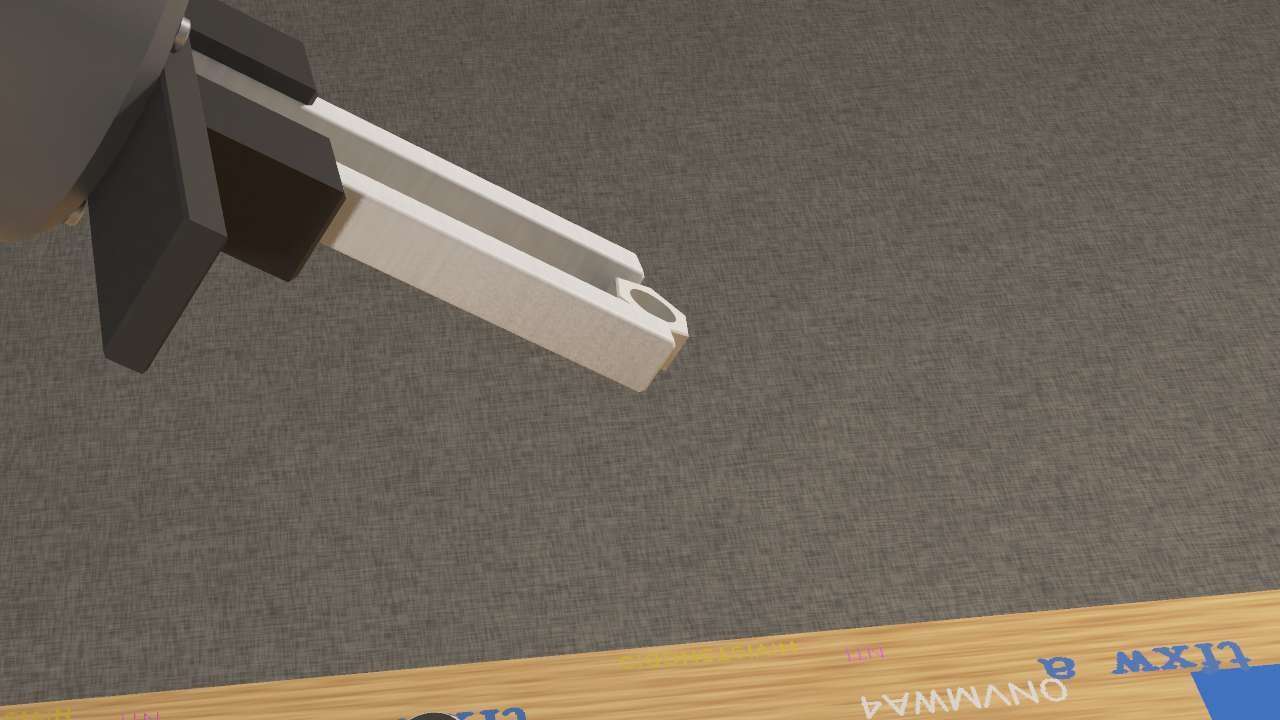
Question: For pixel <680, 682> and pixel <404, 411>, whose distance to the camera is larger?
Answer: pixel <404, 411>

Question: Compute the depth of pixel <550, 642> in camera coordinates.
Answer: 1.95 meters

Question: Give the depth of pixel <481, 593> relative to the camera.
Answer: 2.00 meters

Question: Is pixel <462, 286> in excess of 0.28 meters from the lens? Yes or no?
Answer: yes

Question: Determine the distance from pixel <240, 0> to pixel <462, 286>.
Answer: 2.41 meters

Question: Estimate the camera's range to pixel <213, 114>.
Answer: 0.39 meters

Question: Compute the depth of pixel <240, 0> in camera coordinates.
Answer: 2.78 meters

